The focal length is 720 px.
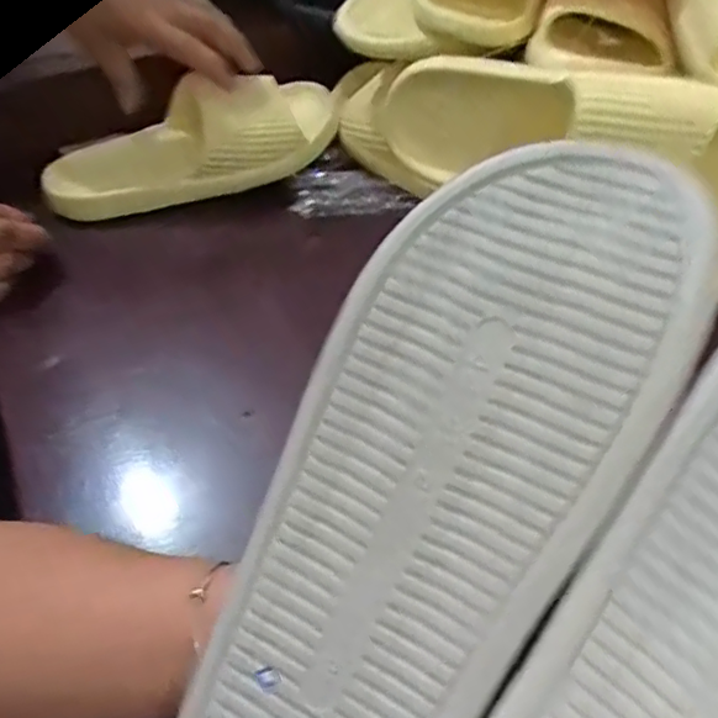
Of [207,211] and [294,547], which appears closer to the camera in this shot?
[294,547]

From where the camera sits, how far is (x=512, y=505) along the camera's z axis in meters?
0.233

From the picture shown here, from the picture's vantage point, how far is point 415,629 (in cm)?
23.7

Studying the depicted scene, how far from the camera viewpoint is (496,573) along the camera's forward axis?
231mm

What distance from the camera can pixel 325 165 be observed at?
2.014 ft

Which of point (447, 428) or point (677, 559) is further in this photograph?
point (447, 428)

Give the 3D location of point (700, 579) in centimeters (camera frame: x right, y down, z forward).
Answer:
(10.0, 6.4, 21.1)

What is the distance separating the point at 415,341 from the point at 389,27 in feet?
1.307

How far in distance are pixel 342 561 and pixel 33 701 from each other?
14.7 cm

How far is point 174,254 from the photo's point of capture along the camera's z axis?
60.1 centimetres

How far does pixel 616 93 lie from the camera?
1.304ft

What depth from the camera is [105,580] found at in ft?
1.011

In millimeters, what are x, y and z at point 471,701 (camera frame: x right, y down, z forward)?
(36, 108, 228)

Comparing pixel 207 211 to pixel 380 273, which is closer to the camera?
pixel 380 273

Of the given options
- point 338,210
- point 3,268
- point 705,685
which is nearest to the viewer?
point 705,685

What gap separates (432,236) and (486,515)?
0.321 ft

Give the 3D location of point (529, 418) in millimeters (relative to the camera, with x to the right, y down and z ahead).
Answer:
(55, 19, 233)

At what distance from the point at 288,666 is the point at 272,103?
466mm

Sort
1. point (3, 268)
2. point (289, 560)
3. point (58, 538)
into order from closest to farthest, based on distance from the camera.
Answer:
point (289, 560), point (58, 538), point (3, 268)

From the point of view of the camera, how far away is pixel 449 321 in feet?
0.812

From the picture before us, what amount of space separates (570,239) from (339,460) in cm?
10.8

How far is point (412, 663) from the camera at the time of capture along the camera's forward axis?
0.235 m

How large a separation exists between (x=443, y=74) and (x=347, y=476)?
1.080 feet
